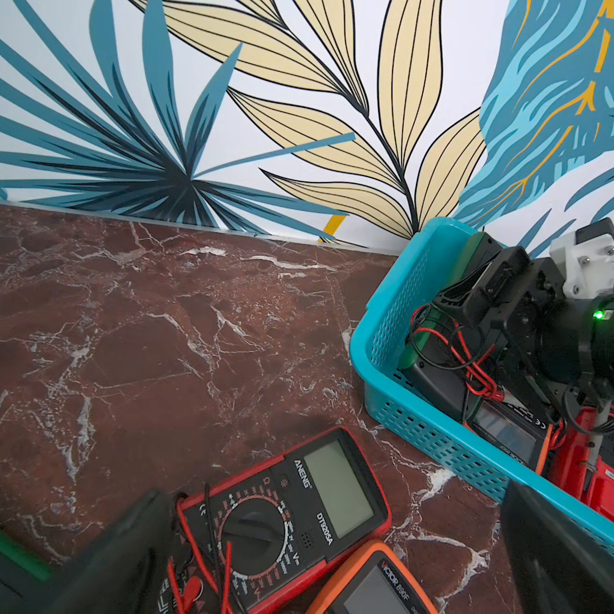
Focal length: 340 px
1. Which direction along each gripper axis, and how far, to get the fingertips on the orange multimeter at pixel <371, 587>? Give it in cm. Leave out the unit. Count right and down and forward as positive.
2.3, 17.9, 6.6
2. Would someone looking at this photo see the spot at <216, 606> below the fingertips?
Yes
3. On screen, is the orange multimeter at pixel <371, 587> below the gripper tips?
Yes
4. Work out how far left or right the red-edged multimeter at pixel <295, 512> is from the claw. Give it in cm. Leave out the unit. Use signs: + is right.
-3.2
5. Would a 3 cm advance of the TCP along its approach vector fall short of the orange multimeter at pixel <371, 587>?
Yes
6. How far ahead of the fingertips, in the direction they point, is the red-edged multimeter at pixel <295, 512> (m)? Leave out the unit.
0.104
